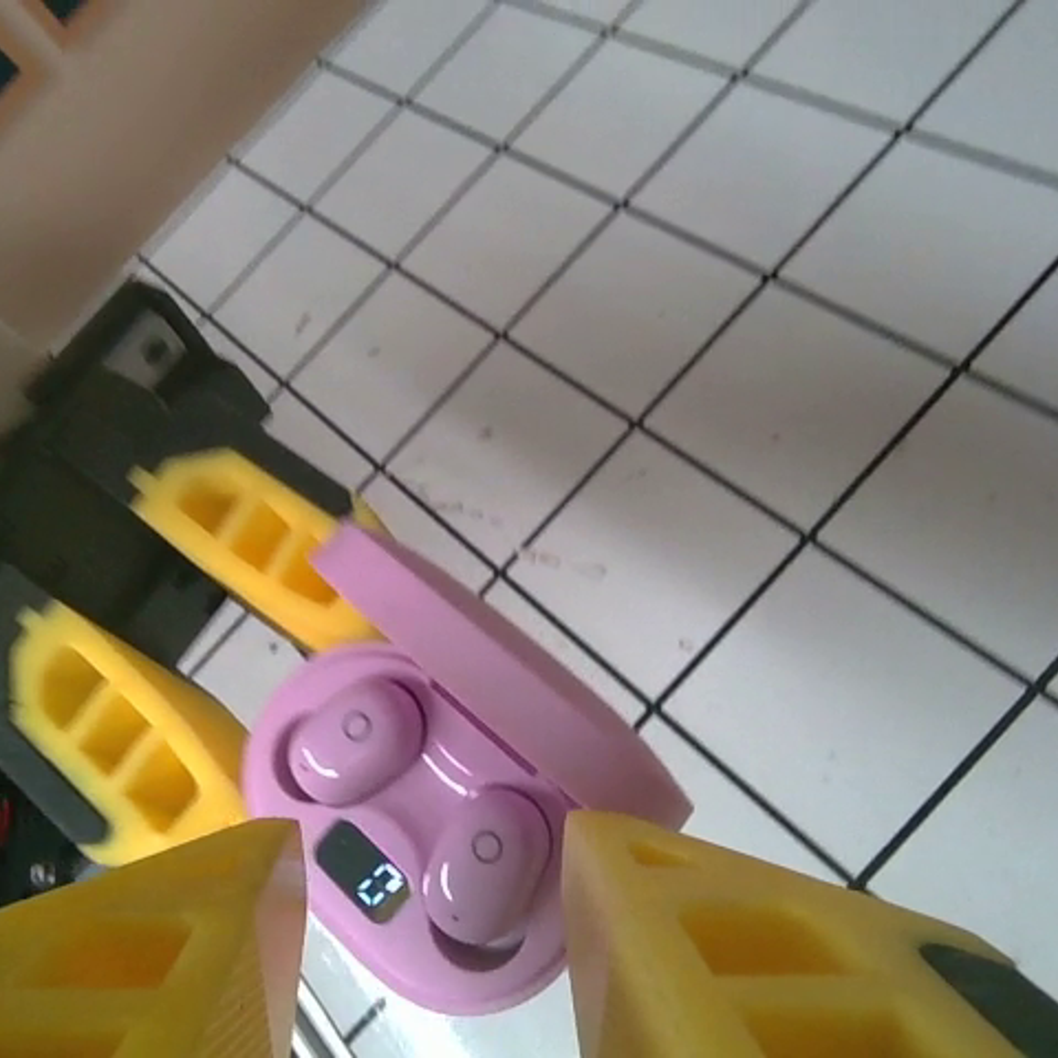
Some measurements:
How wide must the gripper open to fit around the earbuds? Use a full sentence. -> The physical width of the earbuds comes out to 1.5cm.
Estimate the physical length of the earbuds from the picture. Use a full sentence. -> A ruler laid along the earbuds would read about 2.2cm.
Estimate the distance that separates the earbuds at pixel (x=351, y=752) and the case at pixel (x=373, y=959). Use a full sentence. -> As the crow flies, the earbuds to the case is 2.9cm.
